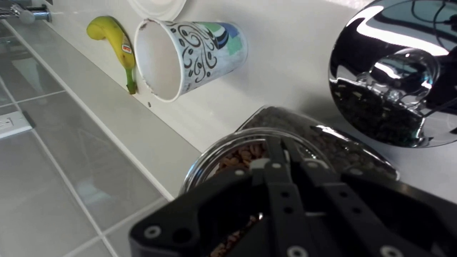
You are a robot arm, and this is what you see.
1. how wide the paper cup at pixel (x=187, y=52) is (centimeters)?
7 centimeters
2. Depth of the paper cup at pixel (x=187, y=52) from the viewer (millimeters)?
253 millimeters
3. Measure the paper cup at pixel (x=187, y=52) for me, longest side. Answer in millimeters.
126 millimeters
